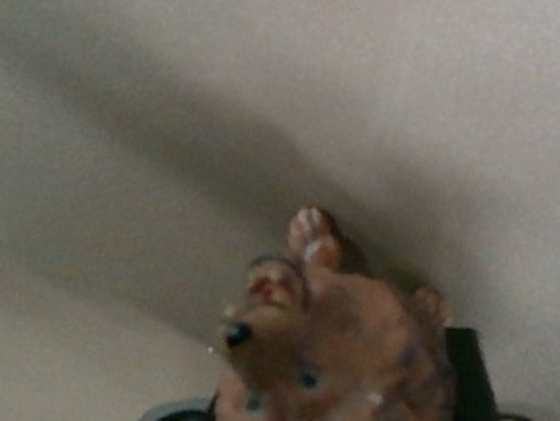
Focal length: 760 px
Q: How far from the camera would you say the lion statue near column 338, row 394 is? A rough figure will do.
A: 10 cm
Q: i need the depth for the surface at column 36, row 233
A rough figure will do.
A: 18 cm
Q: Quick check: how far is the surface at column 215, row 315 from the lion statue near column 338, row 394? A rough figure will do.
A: 8 cm
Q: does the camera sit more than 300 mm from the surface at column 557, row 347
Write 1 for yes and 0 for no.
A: 0
